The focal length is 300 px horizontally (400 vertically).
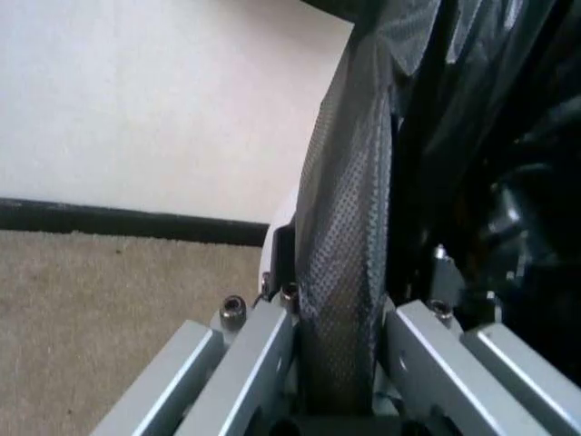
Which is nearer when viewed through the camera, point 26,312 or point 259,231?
point 26,312

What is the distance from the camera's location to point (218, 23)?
1.327 feet

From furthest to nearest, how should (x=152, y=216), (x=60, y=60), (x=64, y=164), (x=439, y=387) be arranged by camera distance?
(x=152, y=216) → (x=64, y=164) → (x=60, y=60) → (x=439, y=387)

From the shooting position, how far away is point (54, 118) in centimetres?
42.4

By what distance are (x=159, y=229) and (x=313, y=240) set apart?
22.30 inches

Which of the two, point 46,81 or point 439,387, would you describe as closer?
point 439,387

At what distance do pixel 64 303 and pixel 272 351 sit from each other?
0.535m

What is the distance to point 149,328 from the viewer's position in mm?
497

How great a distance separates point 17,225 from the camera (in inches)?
19.64

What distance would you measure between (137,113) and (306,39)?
273 millimetres

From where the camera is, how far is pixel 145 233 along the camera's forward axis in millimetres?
583

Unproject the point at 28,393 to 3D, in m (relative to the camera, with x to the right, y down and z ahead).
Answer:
(-0.348, 0.175, 0.391)

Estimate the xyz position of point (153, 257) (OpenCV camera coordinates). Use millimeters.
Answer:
(-262, 55, 571)

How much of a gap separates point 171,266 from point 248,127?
0.841 feet

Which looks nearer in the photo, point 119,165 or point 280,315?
point 280,315

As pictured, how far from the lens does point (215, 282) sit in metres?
0.595

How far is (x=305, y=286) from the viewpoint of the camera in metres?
0.087

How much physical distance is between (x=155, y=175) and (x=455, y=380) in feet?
1.773

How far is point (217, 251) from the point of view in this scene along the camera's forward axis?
0.638 m

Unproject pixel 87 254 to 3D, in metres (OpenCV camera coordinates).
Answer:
(-0.362, 0.048, 0.525)

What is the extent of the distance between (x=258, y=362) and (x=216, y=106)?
17.79 inches

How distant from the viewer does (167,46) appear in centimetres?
40.6

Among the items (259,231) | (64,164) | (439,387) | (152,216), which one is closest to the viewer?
(439,387)
